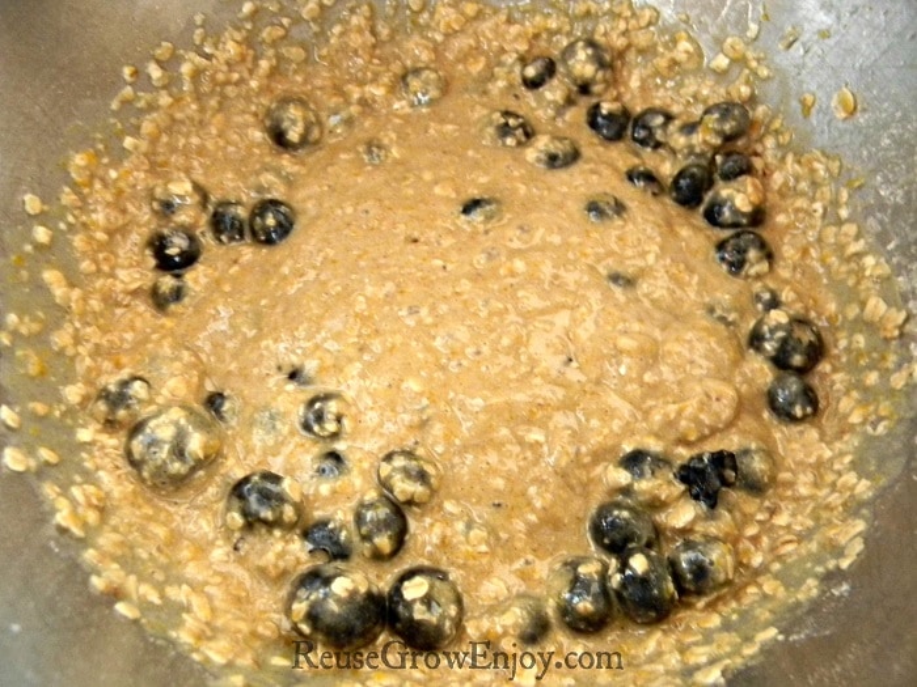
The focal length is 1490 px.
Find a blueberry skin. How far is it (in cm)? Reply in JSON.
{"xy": [708, 475], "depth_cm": 28.0}
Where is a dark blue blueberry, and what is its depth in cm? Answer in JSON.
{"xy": [337, 606], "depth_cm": 25.8}
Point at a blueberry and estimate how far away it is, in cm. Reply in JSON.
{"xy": [172, 446], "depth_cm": 27.3}
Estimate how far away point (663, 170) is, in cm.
32.0
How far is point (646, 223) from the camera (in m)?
0.31
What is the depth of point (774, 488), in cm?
28.3
